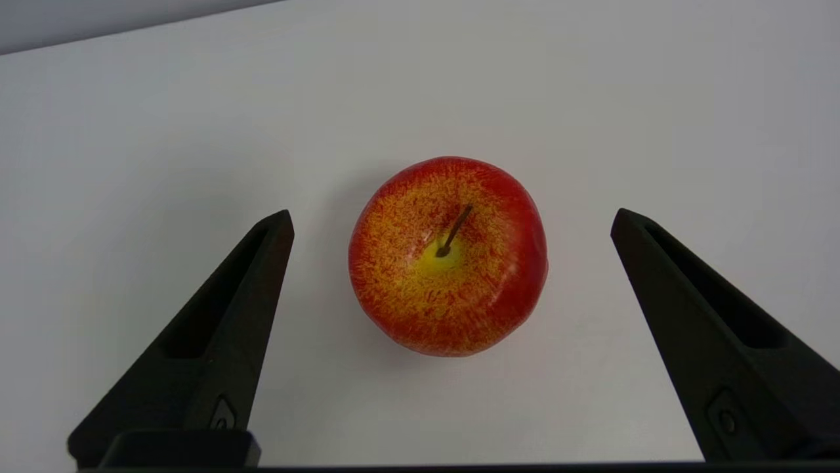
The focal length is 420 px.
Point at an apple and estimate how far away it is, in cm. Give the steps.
Location: (447, 258)
Endpoints: (379, 327), (521, 185)
Size in pixels = sqrt((521 - 379)**2 + (327 - 185)**2) = 201 px
True size ~ 7.5 cm
Depth = focal length * true size / size in pixels = 420 * 7.5 / 201 = 15.7 cm
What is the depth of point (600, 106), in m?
0.242
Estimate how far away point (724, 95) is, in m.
0.241
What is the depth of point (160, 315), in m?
0.216
